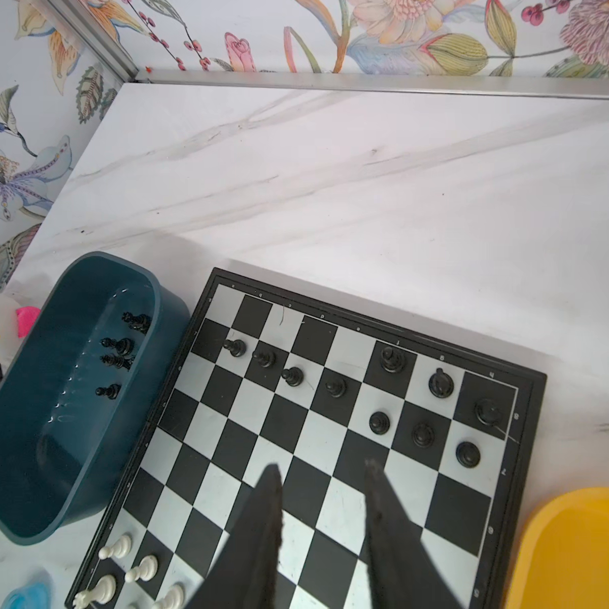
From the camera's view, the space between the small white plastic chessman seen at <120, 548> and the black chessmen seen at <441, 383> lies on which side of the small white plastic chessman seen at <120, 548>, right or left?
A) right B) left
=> A) right
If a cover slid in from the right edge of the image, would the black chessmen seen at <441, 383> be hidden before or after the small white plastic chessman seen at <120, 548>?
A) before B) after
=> A) before
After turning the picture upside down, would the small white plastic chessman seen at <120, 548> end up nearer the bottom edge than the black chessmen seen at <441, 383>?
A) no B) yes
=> A) no
